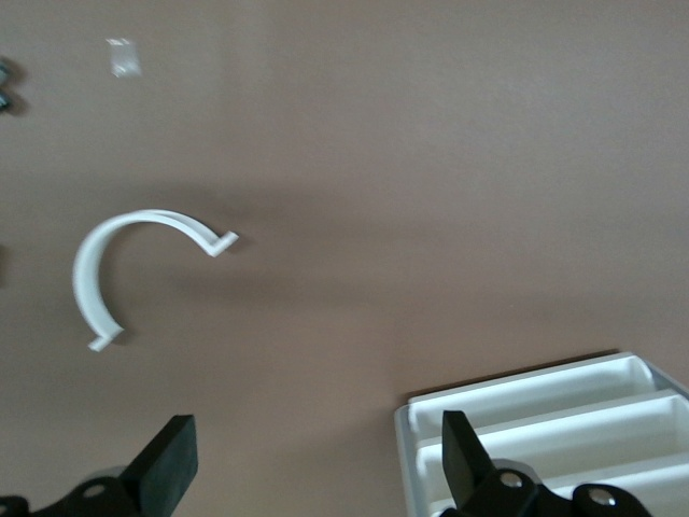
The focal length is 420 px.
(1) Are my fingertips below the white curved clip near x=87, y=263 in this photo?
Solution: Yes.
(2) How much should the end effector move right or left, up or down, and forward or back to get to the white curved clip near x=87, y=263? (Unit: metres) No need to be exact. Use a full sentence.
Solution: Getting the fingertips onto the white curved clip near x=87, y=263 requires moving 0.26 metres to the left, 0.04 metres up and 0.27 metres forward.
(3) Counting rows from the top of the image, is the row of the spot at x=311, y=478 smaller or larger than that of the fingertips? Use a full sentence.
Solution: The row number is larger for the spot at x=311, y=478.
